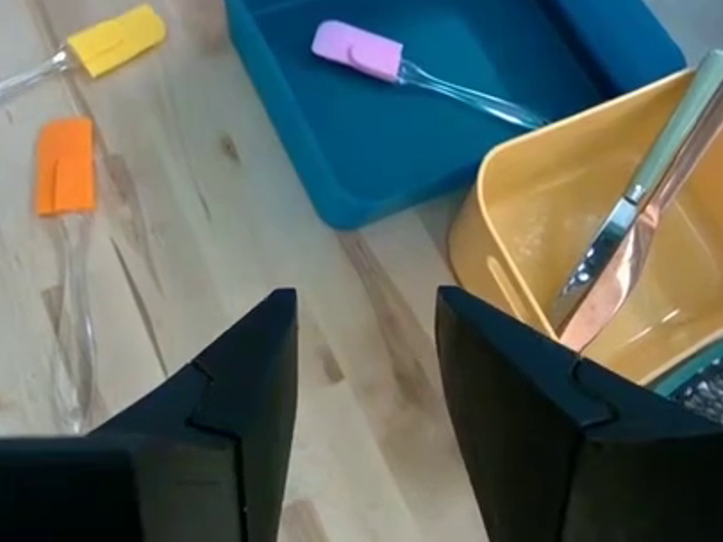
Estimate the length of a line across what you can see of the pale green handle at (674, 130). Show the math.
True size: about 10.2 cm
Endpoints: (633, 201), (722, 52)
Apparent size = sqrt((722 - 633)^2 + (201 - 52)^2) = 174 px
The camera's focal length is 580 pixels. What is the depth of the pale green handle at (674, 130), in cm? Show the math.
Depth = focal length * true size / apparent size = 580 * 10.2 / 174 = 34.0 cm
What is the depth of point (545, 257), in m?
0.37
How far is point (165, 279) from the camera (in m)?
0.32
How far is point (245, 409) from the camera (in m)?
0.06
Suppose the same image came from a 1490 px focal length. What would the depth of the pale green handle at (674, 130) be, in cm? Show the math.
Depth = focal length * true size / apparent size = 1490 * 10.2 / 174 = 87.3 cm
